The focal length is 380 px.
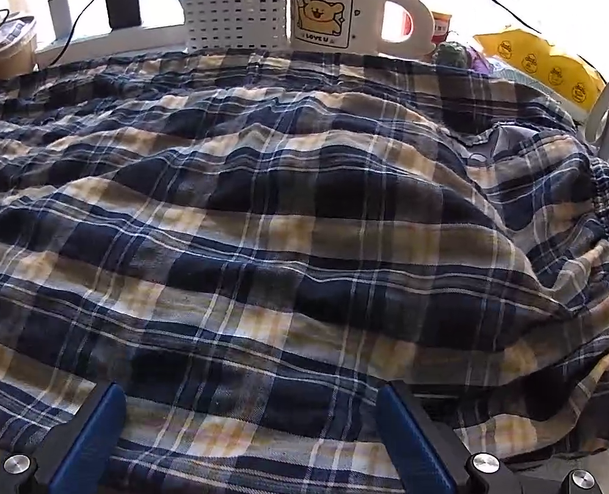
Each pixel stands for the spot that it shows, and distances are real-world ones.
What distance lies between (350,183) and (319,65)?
0.126 meters

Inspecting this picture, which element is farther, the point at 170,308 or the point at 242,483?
the point at 170,308

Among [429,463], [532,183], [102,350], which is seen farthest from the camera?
[532,183]

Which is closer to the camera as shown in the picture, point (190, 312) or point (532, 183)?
point (190, 312)

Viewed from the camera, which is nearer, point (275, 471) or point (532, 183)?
point (275, 471)

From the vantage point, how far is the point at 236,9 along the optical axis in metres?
0.285

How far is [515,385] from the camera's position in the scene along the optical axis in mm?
113

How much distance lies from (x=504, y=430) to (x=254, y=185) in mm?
135

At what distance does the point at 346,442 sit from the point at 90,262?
11.1 cm

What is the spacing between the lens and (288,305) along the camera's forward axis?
12.6 centimetres

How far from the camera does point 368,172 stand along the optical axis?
5.64 inches

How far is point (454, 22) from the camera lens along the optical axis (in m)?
0.347

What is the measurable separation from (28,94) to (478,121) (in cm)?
33.6

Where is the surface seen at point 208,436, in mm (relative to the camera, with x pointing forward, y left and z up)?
(98, 27, -56)

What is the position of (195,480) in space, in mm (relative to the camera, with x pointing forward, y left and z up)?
(87, 29, -65)

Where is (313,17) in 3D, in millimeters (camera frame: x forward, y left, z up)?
(309, -16, 218)

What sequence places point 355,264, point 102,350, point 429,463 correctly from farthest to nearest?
point 355,264, point 102,350, point 429,463

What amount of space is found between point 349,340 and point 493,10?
427mm

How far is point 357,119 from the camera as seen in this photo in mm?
169

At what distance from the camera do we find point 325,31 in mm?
316

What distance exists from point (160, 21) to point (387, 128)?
0.333 metres

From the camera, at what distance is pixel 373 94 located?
0.209 meters

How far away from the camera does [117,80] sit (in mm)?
223
